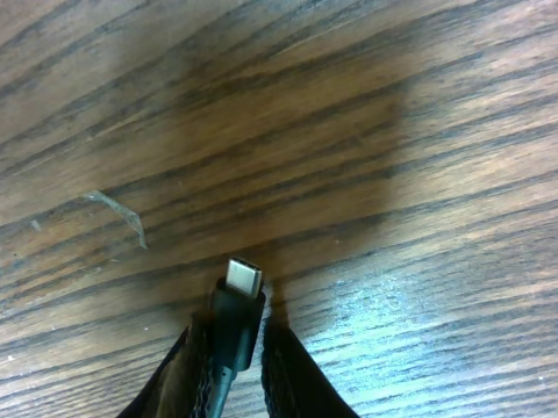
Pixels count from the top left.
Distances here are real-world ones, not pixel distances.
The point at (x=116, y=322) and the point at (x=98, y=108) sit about 5 cm from each other.
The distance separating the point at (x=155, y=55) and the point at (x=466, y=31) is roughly 6 cm.
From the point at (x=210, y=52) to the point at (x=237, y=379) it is 8 cm.
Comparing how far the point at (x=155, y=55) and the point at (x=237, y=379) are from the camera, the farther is the point at (x=237, y=379).
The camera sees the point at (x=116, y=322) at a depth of 10 cm.
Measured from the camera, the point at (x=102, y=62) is 7 cm away.
